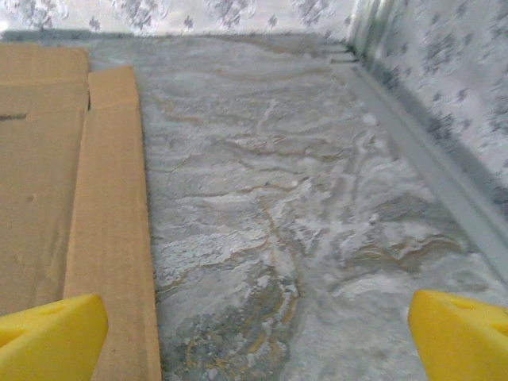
* **left/right shift for the metal strip at (x=429, y=159):** Right 6.3 inches.
* **forward reach from the gripper tips to the metal strip at (x=429, y=159):** 7.9 inches.
